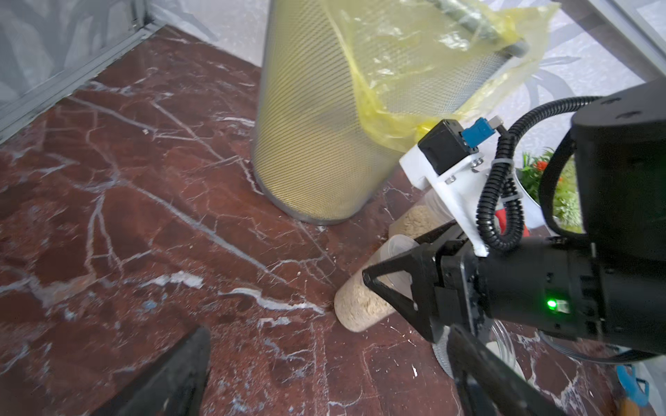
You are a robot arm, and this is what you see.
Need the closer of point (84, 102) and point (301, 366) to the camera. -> Point (301, 366)
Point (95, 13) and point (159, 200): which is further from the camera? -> Point (95, 13)
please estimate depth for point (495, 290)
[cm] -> 15.4 centimetres
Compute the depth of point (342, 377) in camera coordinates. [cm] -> 26.5 centimetres
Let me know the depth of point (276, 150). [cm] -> 28.5 centimetres
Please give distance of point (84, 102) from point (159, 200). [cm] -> 17.8 centimetres
